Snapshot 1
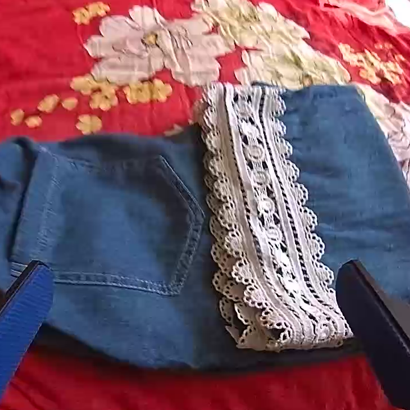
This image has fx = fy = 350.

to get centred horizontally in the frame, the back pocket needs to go right.
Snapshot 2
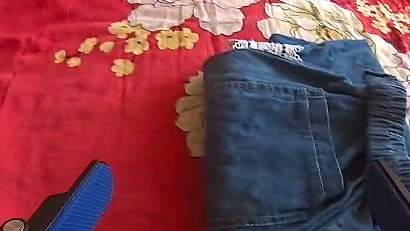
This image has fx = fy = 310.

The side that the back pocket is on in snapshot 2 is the right.
